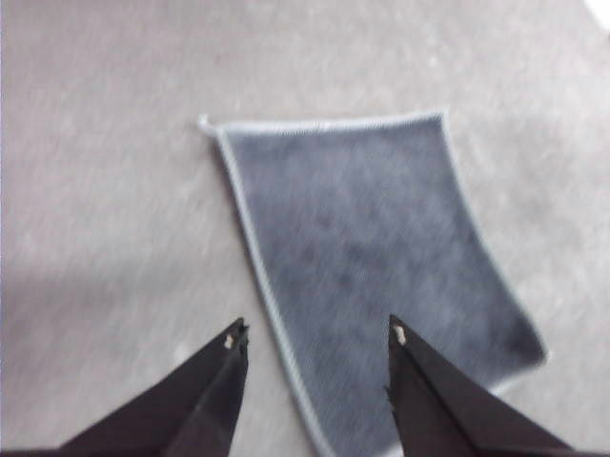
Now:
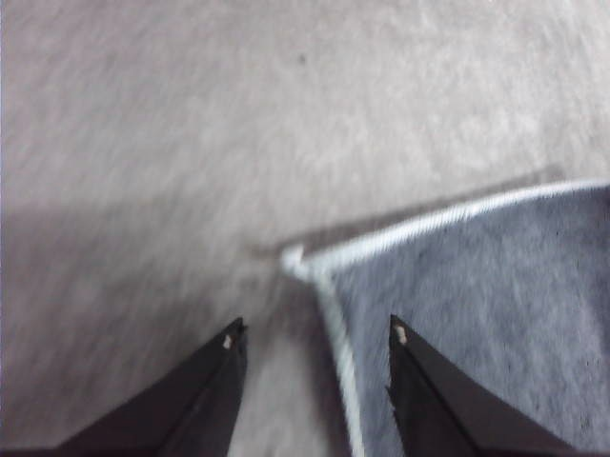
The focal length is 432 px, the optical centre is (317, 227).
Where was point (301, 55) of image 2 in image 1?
[218, 59]
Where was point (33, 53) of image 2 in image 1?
[101, 57]
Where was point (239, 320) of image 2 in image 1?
on the gripper
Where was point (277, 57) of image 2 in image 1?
[205, 59]
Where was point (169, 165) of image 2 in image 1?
[153, 96]
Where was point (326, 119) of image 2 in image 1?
[232, 84]
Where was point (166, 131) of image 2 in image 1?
[151, 84]
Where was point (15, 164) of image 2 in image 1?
[95, 90]
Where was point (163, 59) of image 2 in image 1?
[150, 59]
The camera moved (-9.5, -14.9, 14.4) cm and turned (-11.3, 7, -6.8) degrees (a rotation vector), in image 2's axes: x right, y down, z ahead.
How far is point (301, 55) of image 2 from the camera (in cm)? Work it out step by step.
Same point in image 1: (218, 59)
Lens distortion: small
With the camera's turn undone = (218, 59) rotated by (11.3, -7, 6.8) degrees = (176, -73)
Parallax in y = -73 - 55 = -128 px
Pixels from centre = -73 - 227 = -300 px
Depth = (focal length * move down - pixels from centre * move ahead) / parallax = (432 * (-14.9) - (-300) * 14.4) / (-128) = (-6436.8 - (-4320)) / (-128) = -2116.8 / (-128) = 16.5 cm
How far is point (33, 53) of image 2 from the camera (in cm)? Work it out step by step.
Same point in image 1: (101, 57)
Lens distortion: small
With the camera's turn undone = (101, 57) rotated by (11.3, -7, 6.8) degrees = (31, -104)
Parallax in y = -104 - 53 = -157 px
Pixels from centre = -104 - 227 = -331 px
Depth = (focal length * move down - pixels from centre * move ahead) / parallax = (432 * (-14.9) - (-331) * 14.4) / (-157) = (-6436.8 - (-4766.4)) / (-157) = -1670.4 / (-157) = 10.6 cm
